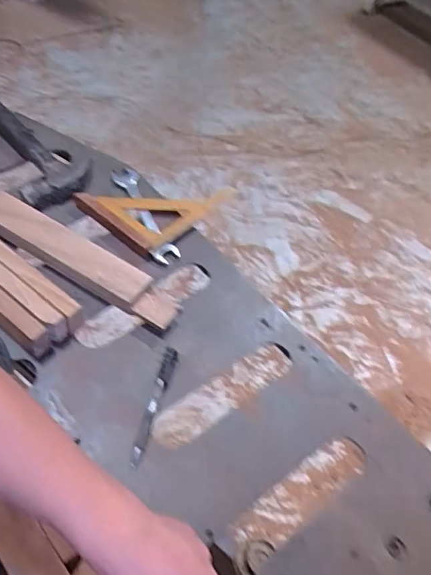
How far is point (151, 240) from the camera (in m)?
0.677
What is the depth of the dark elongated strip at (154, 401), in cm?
52.9
